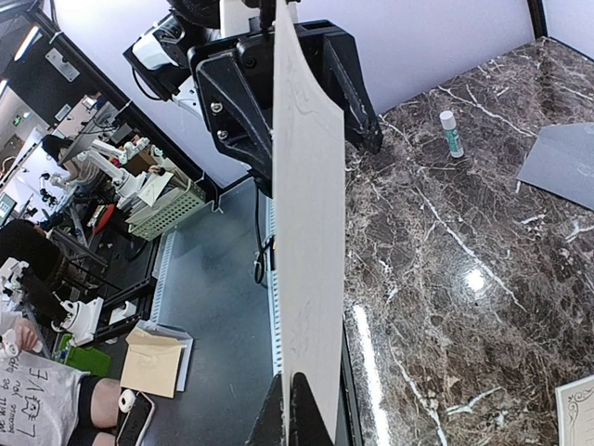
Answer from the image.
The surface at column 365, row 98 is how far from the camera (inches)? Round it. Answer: Depth: 6 in.
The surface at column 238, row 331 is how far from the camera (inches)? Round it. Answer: Depth: 22 in.
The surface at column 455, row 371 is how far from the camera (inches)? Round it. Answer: Depth: 13 in.
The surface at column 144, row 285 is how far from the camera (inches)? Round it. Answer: Depth: 31 in.
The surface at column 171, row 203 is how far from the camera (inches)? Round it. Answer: Depth: 34 in.
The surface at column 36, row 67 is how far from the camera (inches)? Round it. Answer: Depth: 23 in.
